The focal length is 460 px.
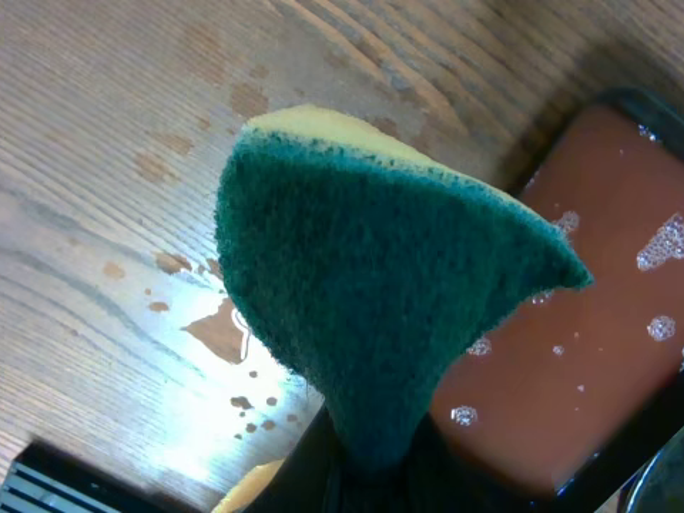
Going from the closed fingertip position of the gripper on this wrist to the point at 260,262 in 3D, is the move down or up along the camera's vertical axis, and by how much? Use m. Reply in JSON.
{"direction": "up", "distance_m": 0.033}

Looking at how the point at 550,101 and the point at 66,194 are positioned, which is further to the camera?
the point at 66,194

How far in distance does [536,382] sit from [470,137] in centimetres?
18.1

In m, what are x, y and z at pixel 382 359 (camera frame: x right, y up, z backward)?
(0.006, -0.016, -0.069)

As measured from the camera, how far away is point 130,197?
327 mm

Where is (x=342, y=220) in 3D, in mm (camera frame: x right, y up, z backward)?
(0, 5, -65)

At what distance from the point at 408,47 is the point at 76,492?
0.423 m

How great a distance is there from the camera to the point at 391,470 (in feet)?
0.246

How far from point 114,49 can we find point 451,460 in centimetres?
32.4

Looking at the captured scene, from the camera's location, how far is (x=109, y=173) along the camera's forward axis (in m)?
0.324

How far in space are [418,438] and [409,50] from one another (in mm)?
259

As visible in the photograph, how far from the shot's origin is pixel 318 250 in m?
0.067

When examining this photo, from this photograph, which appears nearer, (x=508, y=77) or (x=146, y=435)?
(x=508, y=77)

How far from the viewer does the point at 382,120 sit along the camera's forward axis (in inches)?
11.57

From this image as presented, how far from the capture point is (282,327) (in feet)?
0.248

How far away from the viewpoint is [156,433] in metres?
0.384

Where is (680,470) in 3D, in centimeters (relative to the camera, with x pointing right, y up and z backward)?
(26.2, -16.6, -33.8)

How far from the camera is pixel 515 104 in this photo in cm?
28.2

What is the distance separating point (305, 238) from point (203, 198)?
0.893 feet

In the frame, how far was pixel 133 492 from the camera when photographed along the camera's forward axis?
0.405 metres

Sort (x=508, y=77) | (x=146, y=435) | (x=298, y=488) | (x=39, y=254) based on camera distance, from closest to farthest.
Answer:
(x=298, y=488) < (x=508, y=77) < (x=39, y=254) < (x=146, y=435)

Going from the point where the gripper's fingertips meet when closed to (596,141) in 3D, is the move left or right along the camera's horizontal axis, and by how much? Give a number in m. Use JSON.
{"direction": "right", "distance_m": 0.152}

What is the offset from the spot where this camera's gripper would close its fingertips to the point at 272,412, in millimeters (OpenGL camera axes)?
(-59, -88, -270)

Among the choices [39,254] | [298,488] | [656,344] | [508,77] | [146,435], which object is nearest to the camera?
[298,488]

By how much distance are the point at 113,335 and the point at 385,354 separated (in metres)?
0.345

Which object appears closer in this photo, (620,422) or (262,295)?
(262,295)

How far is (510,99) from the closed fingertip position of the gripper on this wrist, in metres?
0.250
